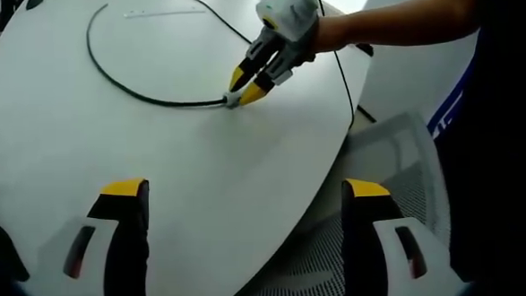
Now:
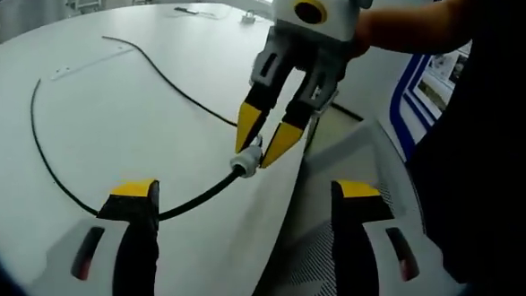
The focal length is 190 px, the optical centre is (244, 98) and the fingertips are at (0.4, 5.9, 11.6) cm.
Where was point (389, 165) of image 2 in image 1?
[424, 148]
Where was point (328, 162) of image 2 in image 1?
[367, 141]
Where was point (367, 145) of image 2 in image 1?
[405, 130]
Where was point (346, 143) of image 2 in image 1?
[385, 125]
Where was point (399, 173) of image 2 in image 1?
[431, 153]
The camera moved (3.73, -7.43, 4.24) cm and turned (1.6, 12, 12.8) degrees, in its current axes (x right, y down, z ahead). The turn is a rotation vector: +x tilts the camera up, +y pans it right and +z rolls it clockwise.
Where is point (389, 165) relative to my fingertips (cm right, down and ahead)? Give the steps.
Same point in image 1: (424, 148)
Lens distortion: too large to triangulate
Depth by eye ≈ 20.2 cm
Right of the camera ≈ 20.9 cm
Down from the camera ≈ 9.7 cm
Offset = (right, down, depth) − fingertips = (20.9, 9.7, 20.2) − (0.4, 5.9, 11.6) = (20.5, 3.8, 8.6) cm
Is that point where the fingertips would close? no
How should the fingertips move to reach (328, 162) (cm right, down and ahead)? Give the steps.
Same point in image 1: (367, 141)
Lens distortion: too large to triangulate
Depth by eye ≈ 31.6 cm
Right of the camera ≈ 15.7 cm
Down from the camera ≈ 12.1 cm
Offset = (right, down, depth) − fingertips = (15.7, 12.1, 31.6) − (0.4, 5.9, 11.6) = (15.3, 6.2, 20.0) cm
Is that point where the fingertips would close? no
